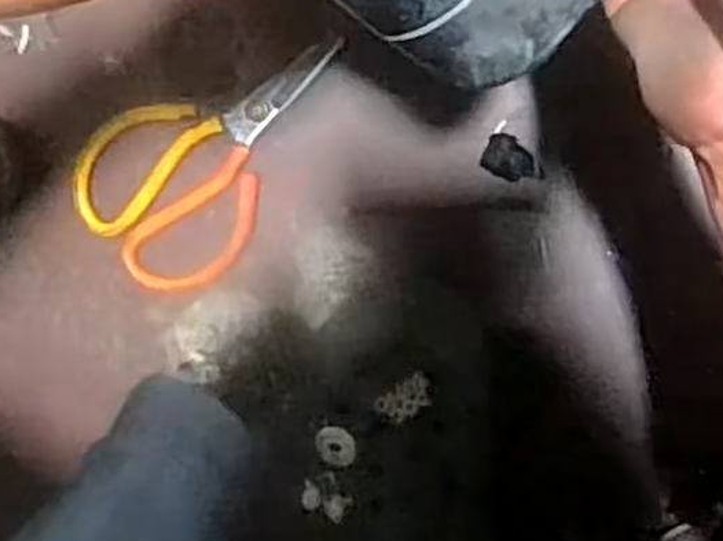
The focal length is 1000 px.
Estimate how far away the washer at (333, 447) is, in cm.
51.4
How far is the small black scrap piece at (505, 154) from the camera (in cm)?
54.9
